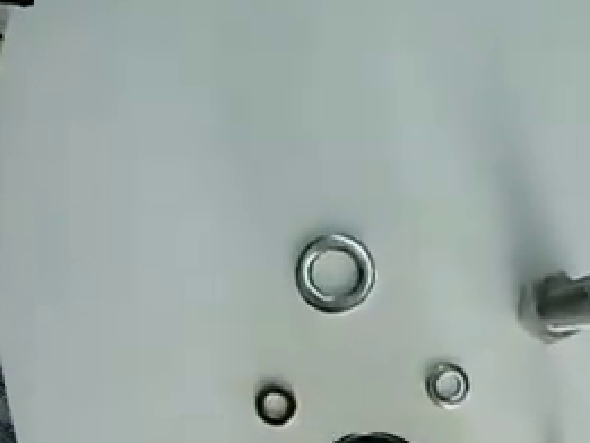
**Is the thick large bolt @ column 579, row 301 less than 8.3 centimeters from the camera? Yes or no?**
No.

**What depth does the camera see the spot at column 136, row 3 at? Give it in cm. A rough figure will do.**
Close to 29 centimeters.

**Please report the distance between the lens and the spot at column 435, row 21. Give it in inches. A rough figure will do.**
Roughly 10 inches from the viewpoint.

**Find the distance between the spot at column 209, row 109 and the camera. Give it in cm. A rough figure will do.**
Roughly 26 centimeters from the viewpoint.

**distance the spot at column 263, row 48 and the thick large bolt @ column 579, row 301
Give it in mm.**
Best guess: 206 millimeters.

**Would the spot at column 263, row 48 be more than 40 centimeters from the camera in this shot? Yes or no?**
No.

